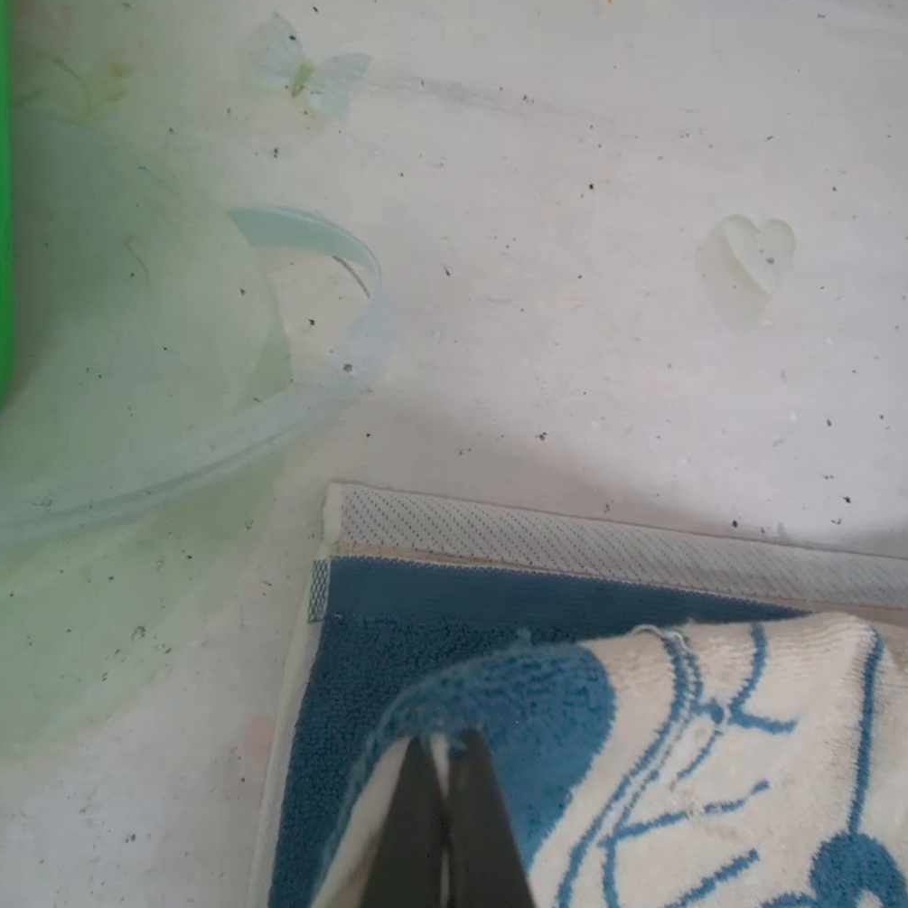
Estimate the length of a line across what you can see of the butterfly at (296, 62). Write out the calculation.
True span ≈ 3.8 cm
Opposite edges: (256, 43), (350, 88)
Apparent span = √((350 − 256)² + (88 − 43)²) = 104 px
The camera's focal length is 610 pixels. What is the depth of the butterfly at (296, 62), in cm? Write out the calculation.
Depth = focal length × true span / apparent span = 610 × 3.8 / 104 = 22.3 cm
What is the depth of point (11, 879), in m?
0.16
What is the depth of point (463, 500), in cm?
20.8
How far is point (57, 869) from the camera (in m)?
0.17
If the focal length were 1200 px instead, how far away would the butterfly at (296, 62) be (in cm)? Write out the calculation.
Depth = focal length × true span / apparent span = 1200 × 3.8 / 104 = 43.8 cm
